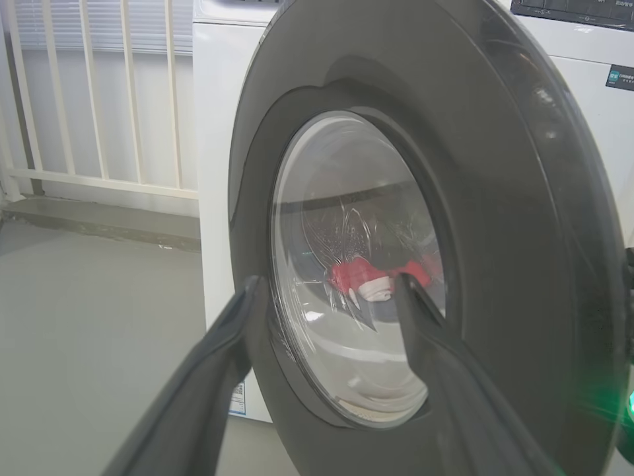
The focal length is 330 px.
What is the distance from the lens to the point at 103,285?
1165 mm

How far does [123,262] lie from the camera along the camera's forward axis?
4.314ft

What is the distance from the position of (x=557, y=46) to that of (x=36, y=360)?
122.9cm

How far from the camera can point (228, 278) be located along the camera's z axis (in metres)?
0.562

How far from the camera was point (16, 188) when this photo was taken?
1.424m

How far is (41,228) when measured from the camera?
152.6cm

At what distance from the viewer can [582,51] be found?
36.0 cm

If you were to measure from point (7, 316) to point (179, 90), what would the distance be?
901mm

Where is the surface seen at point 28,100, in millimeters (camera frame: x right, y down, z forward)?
(-1136, -540, 1238)

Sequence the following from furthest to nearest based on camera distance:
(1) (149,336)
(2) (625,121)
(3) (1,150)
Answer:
(3) (1,150) → (1) (149,336) → (2) (625,121)

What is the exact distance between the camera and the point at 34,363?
81.0 centimetres

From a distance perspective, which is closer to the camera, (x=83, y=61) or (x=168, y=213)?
(x=83, y=61)

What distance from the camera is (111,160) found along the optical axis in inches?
51.49

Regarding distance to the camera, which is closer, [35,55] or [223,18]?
[223,18]

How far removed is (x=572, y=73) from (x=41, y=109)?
5.521 feet

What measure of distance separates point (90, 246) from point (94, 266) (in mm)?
195

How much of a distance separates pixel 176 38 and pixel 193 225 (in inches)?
28.77

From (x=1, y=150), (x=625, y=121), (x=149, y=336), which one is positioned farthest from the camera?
(x=1, y=150)

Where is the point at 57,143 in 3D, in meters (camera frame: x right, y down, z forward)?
(-1.061, -0.385, 1.307)

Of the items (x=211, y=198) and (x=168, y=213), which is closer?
(x=211, y=198)

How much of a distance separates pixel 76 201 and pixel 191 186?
0.662 m

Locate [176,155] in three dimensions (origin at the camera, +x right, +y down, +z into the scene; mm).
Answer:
(-542, -320, 1248)

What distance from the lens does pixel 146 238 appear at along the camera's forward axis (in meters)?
1.430
